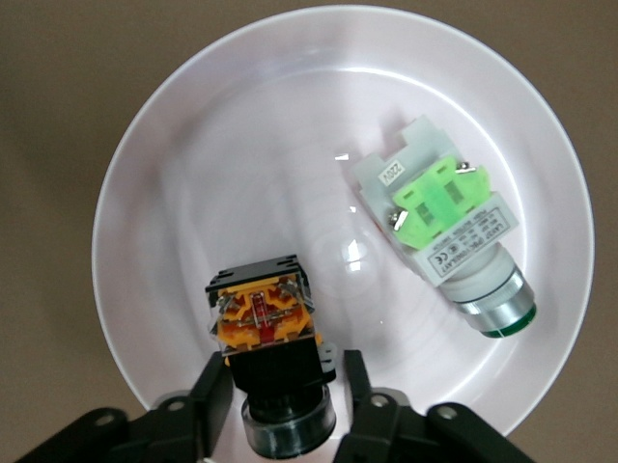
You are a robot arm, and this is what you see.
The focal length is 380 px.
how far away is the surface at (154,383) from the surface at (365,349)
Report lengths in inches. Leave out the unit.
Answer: 3.3
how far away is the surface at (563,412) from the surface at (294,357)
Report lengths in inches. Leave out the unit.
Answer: 5.3
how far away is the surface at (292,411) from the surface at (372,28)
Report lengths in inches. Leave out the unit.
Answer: 5.3
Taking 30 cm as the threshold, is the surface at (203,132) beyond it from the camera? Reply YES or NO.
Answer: NO.
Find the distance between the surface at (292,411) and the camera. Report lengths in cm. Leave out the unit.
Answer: 12.6
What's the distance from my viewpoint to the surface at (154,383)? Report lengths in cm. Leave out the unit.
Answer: 14.2
